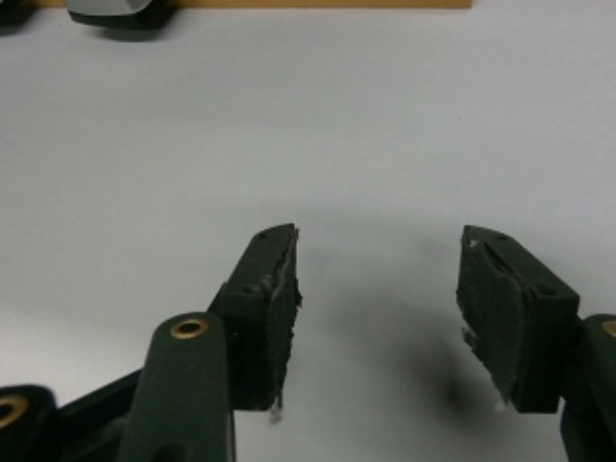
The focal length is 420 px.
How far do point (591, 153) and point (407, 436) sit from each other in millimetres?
110

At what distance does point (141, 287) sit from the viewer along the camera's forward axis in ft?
0.498

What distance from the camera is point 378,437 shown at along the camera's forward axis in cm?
11.0

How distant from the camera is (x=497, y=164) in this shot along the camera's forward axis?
0.463 feet

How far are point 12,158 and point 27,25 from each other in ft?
0.372

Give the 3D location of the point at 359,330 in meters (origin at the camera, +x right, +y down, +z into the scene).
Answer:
(0.016, 0.030, 0.126)

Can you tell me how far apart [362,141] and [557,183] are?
7.0 cm

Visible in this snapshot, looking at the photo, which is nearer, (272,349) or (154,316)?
(272,349)

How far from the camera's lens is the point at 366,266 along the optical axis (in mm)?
135

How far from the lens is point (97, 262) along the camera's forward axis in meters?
0.162

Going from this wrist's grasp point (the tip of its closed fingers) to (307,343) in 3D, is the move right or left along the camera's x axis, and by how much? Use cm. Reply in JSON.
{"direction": "left", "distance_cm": 1.8}

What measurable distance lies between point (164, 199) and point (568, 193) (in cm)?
14.7

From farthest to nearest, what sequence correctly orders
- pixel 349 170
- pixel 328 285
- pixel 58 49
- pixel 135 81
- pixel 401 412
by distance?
pixel 58 49, pixel 135 81, pixel 349 170, pixel 328 285, pixel 401 412

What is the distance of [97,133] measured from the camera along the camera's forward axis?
0.200 m

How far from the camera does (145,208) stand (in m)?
0.169

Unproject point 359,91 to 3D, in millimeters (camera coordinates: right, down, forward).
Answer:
(22, -58, 174)

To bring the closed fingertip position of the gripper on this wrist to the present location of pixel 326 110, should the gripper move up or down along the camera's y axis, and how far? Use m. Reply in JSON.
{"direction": "up", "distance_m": 0.056}

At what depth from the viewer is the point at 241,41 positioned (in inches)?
8.22

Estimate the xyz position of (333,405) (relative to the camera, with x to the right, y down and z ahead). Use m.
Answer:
(0.008, 0.049, 0.117)

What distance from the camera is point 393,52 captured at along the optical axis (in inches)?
7.08

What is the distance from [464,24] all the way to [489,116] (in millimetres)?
55

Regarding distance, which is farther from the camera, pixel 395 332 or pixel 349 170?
pixel 349 170

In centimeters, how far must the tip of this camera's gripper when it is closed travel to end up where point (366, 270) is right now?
2.4

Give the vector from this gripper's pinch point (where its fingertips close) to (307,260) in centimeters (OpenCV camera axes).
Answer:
(-1.8, 0.4, 3.0)

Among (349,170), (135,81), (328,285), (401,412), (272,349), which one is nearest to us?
(272,349)

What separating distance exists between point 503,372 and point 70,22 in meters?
0.294

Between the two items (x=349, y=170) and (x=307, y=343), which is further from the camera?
(x=349, y=170)
